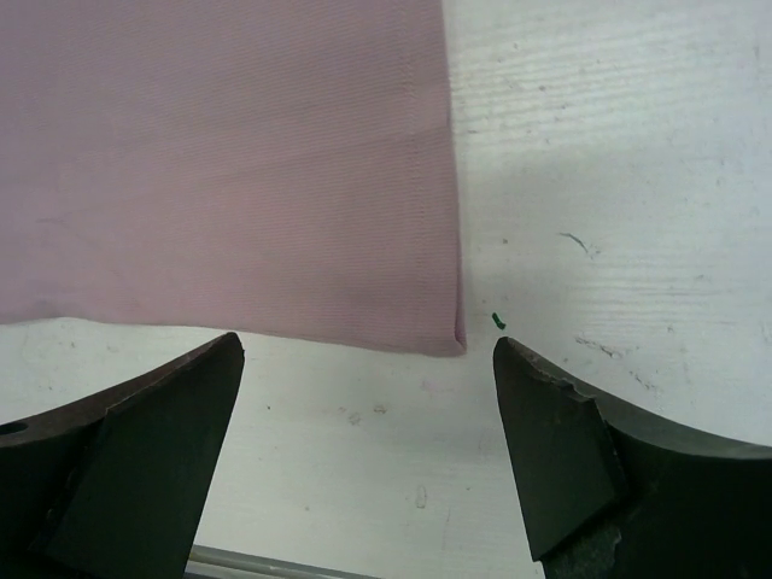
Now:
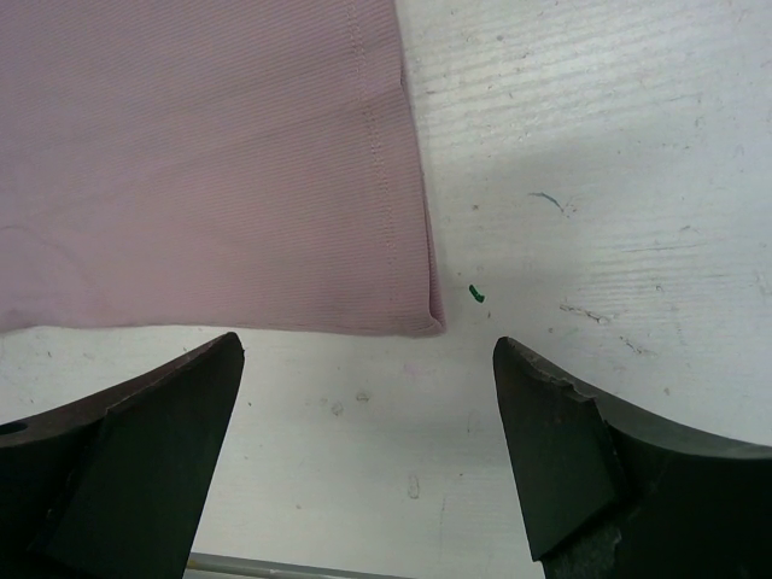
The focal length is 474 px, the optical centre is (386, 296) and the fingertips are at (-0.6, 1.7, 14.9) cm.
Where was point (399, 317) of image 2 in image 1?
[423, 337]
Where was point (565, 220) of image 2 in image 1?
[588, 260]
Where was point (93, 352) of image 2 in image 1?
[117, 346]
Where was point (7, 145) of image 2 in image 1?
[53, 142]
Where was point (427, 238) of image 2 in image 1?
[457, 265]
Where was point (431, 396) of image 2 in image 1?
[446, 412]
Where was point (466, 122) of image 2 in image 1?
[503, 162]
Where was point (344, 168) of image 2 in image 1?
[384, 194]
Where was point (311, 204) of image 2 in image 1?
[348, 225]
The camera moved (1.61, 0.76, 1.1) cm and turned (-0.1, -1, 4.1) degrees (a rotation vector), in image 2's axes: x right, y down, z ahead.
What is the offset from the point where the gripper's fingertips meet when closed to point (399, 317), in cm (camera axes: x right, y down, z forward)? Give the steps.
Same point in image 1: (423, 337)
Lens distortion: small
Without the rotation = (423, 337) rotated by (0.1, 1, -4.1) degrees = (434, 333)
Parallax in x = 434 - 399 = 35 px
Pixels from centre = 434 - 386 = 48 px
Depth = (focal length * move right - pixels from centre * move ahead) / parallax = (474 * 1.61 - 48 * 1.1) / 35 = (763.14 - 52.8) / 35 = 710.34 / 35 = 20.3 cm
Right of the camera = (x - centre x) * depth / focal length = (399 - 386) * 20.3 / 474 = 0.6 cm
Down from the camera = (y - centre y) * depth / focal length = (317 - 296) * 20.3 / 474 = 0.9 cm
Offset = (right, down, depth) - fingertips = (0.6, 0.9, 20.3) - (-0.6, 1.7, 14.9) = (1.2, -0.8, 5.4) cm
Would closing now pinch that exact spot? no
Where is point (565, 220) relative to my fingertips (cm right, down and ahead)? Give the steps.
Same point in image 1: (588, 260)
Lens distortion: small
Without the rotation = (588, 260) rotated by (0.1, 1, -4.1) degrees = (595, 244)
Parallax in x = 595 - 565 = 30 px
Pixels from centre = 595 - 386 = 209 px
Depth = (focal length * move right - pixels from centre * move ahead) / parallax = (474 * 1.61 - 209 * 1.1) / 30 = (763.14 - 229.9) / 30 = 533.24 / 30 = 17.8 cm
Right of the camera = (x - centre x) * depth / focal length = (565 - 386) * 17.8 / 474 = 6.7 cm
Down from the camera = (y - centre y) * depth / focal length = (220 - 296) * 17.8 / 474 = -2.9 cm
Offset = (right, down, depth) - fingertips = (6.7, -2.9, 17.8) - (-0.6, 1.7, 14.9) = (7.3, -4.6, 2.9) cm
Would closing now pinch that exact spot? no
